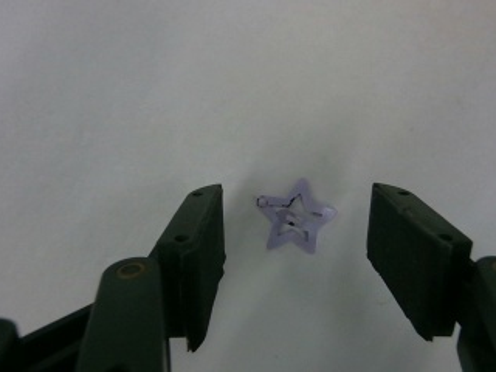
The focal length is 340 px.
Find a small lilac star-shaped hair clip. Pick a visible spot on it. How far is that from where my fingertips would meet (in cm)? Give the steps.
Where the fingertips would meet: at (298, 208), depth ≈ 11.4 cm
Small lilac star-shaped hair clip: at (295, 228), depth ≈ 13.4 cm
Forward = object depth − fingertip depth = 13.4 − 11.4 = 2.0 cm
Right of the fingertips ≈ 0.0 cm
Down from the fingertips ≈ 0.9 cm
Total distance = √(forward² + right² + down²) = √(2.0² + 0.0² + 0.9²) = 2.2 cm
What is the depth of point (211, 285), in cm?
8.1
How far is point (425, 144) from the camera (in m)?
0.133
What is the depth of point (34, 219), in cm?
12.8
